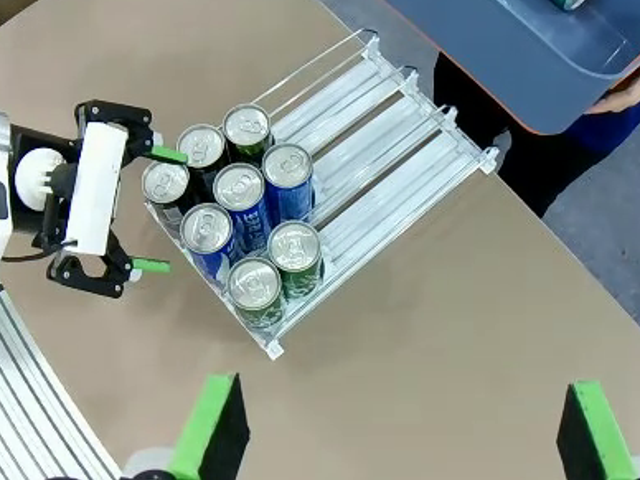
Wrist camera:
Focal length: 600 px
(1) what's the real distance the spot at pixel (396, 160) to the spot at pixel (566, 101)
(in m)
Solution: The spot at pixel (396, 160) and the spot at pixel (566, 101) are 0.330 meters apart.
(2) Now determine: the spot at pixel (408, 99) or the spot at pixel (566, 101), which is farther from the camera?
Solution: Of the pair the spot at pixel (408, 99) and the spot at pixel (566, 101), the one farther out is the spot at pixel (408, 99).
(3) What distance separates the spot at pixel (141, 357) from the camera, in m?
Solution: The spot at pixel (141, 357) appears at a camera distance of 0.672 meters.
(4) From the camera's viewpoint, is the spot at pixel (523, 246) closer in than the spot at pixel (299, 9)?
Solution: yes
